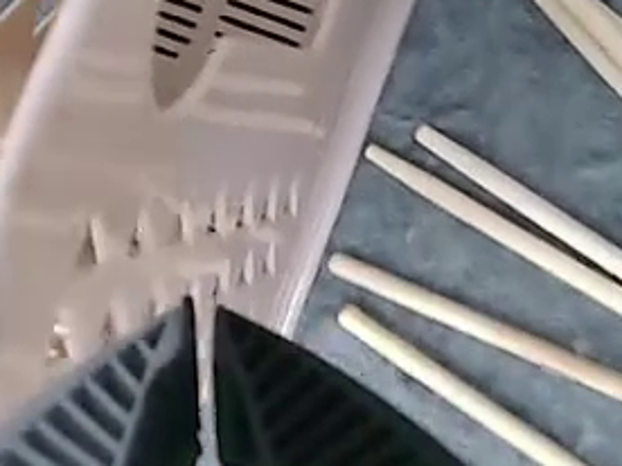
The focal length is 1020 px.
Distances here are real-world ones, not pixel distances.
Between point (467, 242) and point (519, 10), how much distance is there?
59 mm

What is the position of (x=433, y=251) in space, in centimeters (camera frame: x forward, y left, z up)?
(26.0, -3.1, -0.5)

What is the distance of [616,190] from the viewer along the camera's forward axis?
245 mm

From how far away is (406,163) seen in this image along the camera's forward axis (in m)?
0.261

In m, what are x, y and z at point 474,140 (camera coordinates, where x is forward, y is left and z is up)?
(0.255, -0.041, 0.023)

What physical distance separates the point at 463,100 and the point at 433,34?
0.018 m

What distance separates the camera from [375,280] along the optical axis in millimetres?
266

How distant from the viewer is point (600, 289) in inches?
9.75

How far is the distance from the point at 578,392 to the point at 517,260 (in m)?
0.035

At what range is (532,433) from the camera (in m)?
0.255

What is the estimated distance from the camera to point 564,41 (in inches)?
9.71

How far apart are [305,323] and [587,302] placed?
0.072 meters

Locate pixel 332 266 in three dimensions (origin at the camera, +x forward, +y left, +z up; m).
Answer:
(0.269, -0.006, -0.009)

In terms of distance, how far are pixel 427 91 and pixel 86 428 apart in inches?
6.69

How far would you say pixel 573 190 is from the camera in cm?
24.9

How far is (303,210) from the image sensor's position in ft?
0.839

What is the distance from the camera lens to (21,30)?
25.9 centimetres

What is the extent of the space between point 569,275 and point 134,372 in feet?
0.511
